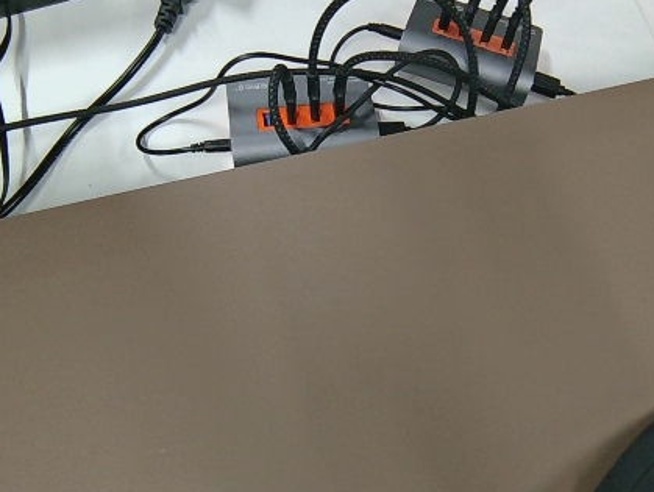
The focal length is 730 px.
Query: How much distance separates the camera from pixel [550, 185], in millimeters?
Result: In this image, the depth of pixel [550, 185] is roughly 399 millimeters.
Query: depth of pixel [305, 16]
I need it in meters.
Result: Pixel [305, 16] sits 0.505 meters from the camera.
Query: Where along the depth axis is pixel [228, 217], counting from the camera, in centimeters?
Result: Seen from the camera, pixel [228, 217] lies at a depth of 37.8 centimeters.
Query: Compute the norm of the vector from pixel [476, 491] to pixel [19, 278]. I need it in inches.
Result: Between pixel [476, 491] and pixel [19, 278], the distance is 9.4 inches.
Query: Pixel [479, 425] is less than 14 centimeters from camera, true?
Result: No
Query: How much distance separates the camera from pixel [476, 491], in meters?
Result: The range from the camera to pixel [476, 491] is 0.330 meters.
